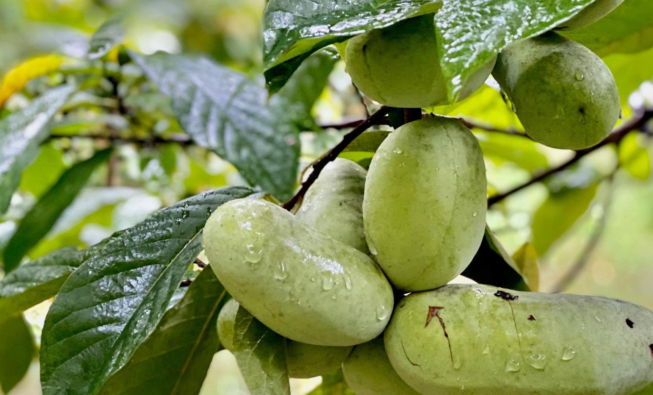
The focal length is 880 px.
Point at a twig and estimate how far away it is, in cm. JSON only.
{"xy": [335, 153], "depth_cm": 45.7}
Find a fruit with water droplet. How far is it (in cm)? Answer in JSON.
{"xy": [300, 268], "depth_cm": 38.0}
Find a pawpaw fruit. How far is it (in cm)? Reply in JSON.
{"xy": [426, 203], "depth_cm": 39.3}
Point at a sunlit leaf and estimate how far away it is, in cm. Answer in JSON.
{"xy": [49, 208], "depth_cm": 72.4}
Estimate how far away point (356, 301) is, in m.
0.390
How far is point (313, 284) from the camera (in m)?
0.381
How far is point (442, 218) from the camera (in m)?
0.394
